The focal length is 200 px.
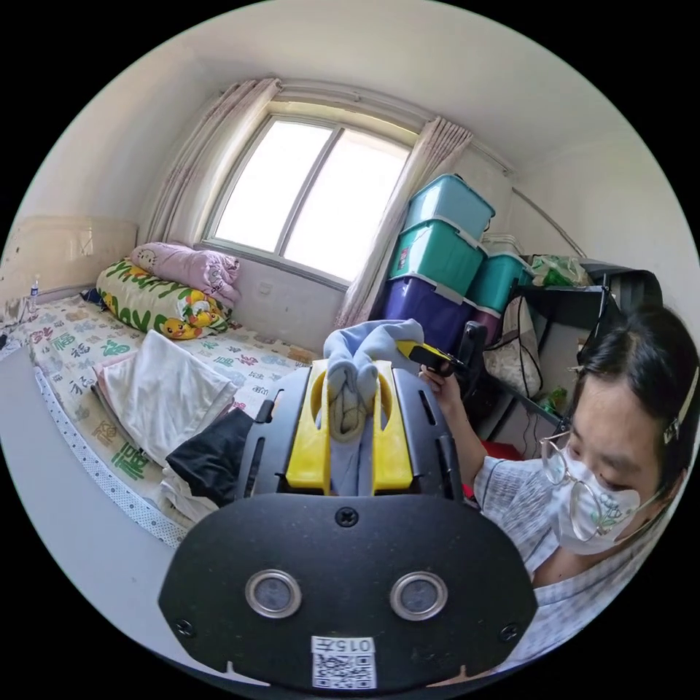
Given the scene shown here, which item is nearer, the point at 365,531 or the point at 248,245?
the point at 365,531

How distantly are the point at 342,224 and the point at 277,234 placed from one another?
0.543 metres

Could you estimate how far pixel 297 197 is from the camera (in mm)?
1334

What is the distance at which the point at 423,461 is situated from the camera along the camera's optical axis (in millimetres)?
65

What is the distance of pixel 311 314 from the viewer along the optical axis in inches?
57.36

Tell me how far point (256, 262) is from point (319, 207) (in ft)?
2.253

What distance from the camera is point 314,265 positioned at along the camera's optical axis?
1.552 metres

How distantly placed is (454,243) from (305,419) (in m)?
1.087

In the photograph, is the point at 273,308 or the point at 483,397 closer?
the point at 483,397

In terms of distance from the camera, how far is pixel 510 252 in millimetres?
798

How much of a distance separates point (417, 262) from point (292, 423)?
101.6cm

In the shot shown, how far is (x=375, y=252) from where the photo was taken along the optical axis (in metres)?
1.192

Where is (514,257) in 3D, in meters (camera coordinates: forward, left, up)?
(0.786, -0.833, 0.516)

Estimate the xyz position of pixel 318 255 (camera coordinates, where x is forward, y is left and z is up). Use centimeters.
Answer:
(152.8, 28.4, 82.1)

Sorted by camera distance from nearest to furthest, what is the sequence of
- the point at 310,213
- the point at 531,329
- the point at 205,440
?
1. the point at 205,440
2. the point at 531,329
3. the point at 310,213

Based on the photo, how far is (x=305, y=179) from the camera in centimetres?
128.4

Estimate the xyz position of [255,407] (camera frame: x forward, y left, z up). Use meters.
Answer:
(0.695, 0.362, -0.188)

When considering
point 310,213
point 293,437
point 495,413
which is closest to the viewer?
point 293,437

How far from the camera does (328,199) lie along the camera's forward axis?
1.374 metres

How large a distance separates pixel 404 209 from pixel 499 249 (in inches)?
27.36

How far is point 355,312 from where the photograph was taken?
4.236 ft

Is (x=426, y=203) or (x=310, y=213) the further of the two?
(x=310, y=213)

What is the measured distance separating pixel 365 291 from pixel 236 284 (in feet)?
3.142
